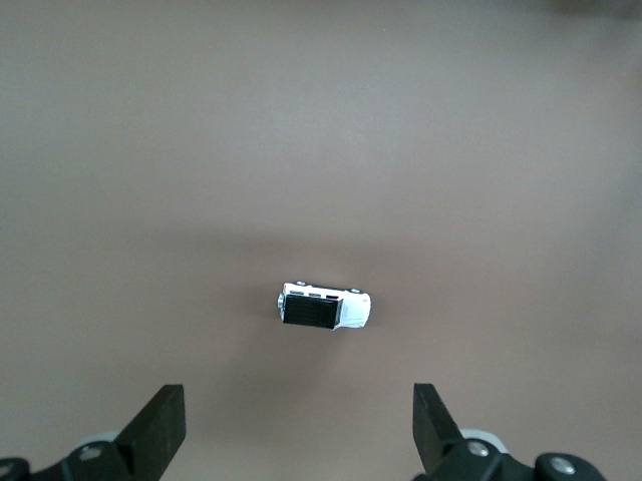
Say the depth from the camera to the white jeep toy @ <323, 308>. 0.500 m
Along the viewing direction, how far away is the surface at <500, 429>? 0.621 m
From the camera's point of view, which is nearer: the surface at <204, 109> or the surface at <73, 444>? the surface at <204, 109>
